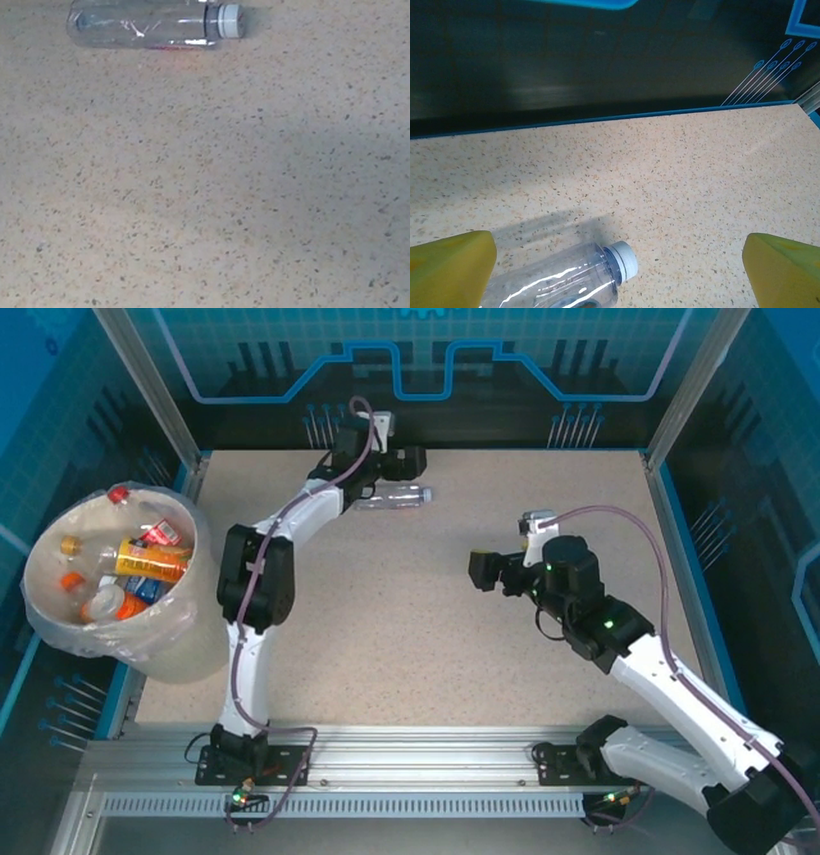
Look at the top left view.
- the bottle at pixel x=146, y=22 ahead of fingertips along the approach axis: 0.39 m.
- the bottle at pixel x=146, y=22 left-right relation to gripper: Left.
